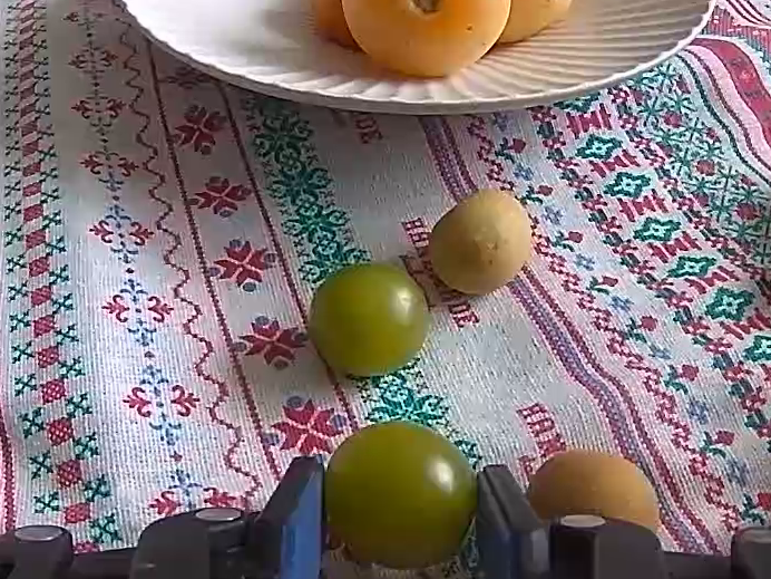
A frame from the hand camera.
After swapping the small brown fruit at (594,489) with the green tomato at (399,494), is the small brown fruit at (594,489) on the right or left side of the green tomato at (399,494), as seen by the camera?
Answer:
left
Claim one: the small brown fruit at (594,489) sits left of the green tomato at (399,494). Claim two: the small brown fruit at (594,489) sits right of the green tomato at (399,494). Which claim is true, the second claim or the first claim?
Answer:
the second claim
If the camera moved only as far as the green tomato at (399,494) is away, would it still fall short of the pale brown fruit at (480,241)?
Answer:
yes
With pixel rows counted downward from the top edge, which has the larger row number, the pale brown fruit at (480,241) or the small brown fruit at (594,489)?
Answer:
the small brown fruit
